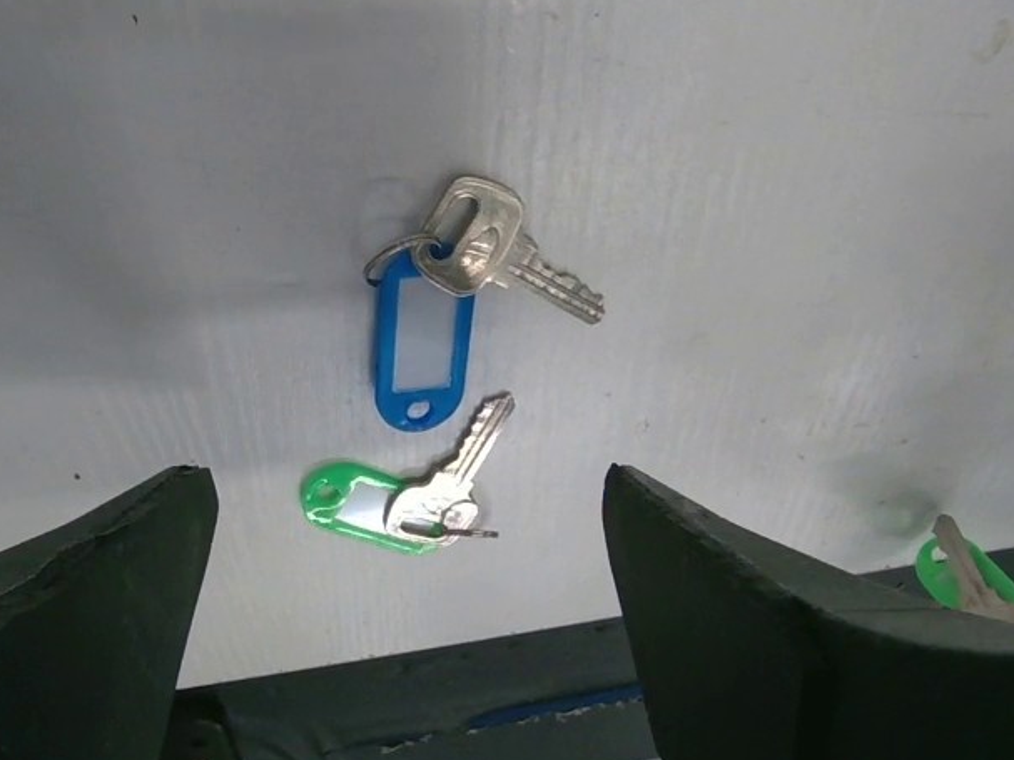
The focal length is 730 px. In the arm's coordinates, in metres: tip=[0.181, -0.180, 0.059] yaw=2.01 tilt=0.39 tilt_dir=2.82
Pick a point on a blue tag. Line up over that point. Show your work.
Blue tag: at (425, 333)
Going straight down, the gripper lands at: (368, 387)
Gap right in the image ~ 0.015 m
Gap up in the image ~ 0.013 m
Image right, in the arm's axes = (cos(yaw), sin(yaw)) = (cos(2.01), sin(2.01)) = (-0.425, 0.905)
Image up, in the arm's axes = (-sin(yaw), cos(yaw)) = (-0.905, -0.425)
Move = gap right * image right + gap up * image up = 0.015 * (-0.425, 0.905) + 0.013 * (-0.905, -0.425) = (-0.018, 0.008) m
New position = tip + move = (0.181, -0.180) + (-0.018, 0.008) = (0.163, -0.172) m
Length of the move = sqrt((-0.018)**2 + 0.008**2) = 0.01970 m
Lined up before moving (within 0.02 m)? 0.01970 < 0.02, so yes
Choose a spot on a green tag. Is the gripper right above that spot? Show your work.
Green tag: at (380, 505)
Going straight down, the gripper lands at: (368, 387)
Gap right in the image ~ 0.002 m
Gap up in the image ~ -0.042 m
Image right, in the arm's axes = (cos(yaw), sin(yaw)) = (cos(2.01), sin(2.01)) = (-0.425, 0.905)
Image up, in the arm's axes = (-sin(yaw), cos(yaw)) = (-0.905, -0.425)
Move = gap right * image right + gap up * image up = 0.002 * (-0.425, 0.905) + (-0.042) * (-0.905, -0.425) = (0.037, 0.020) m
New position = tip + move = (0.181, -0.180) + (0.037, 0.020) = (0.218, -0.160) m
Length of the move = sqrt(0.037**2 + 0.020**2) = 0.042 m
Lined up (within 0.02 m)? 0.042 >= 0.02, so no
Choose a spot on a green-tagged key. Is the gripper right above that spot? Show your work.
Green-tagged key: at (963, 575)
Going straight down, the gripper lands at: (368, 387)
Gap right in the image ~ 0.189 m
Gap up in the image ~ -0.084 m
Image right, in the arm's axes = (cos(yaw), sin(yaw)) = (cos(2.01), sin(2.01)) = (-0.425, 0.905)
Image up, in the arm's axes = (-sin(yaw), cos(yaw)) = (-0.905, -0.425)
Move = gap right * image right + gap up * image up = 0.189 * (-0.425, 0.905) + (-0.084) * (-0.905, -0.425) = (-0.004, 0.207) m
New position = tip + move = (0.181, -0.180) + (-0.004, 0.207) = (0.177, 0.027) m
Length of the move = sqrt((-0.004)**2 + 0.207**2) = 0.207 m
Lined up (within 0.02 m)? 0.207 >= 0.02, so no
